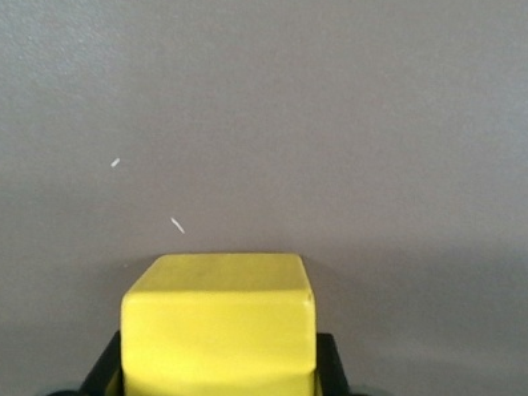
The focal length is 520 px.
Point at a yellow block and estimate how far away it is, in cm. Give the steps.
Position in the image: (218, 326)
Edges: (123, 364), (314, 364)
Span in the image = 314 - 123 = 191 px
True span ~ 5.0 cm
Depth = focal length * true span / span in the image = 520 * 5.0 / 191 = 13.6 cm
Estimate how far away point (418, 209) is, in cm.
17.8
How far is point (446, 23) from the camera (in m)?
0.17
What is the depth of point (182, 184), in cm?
17.6
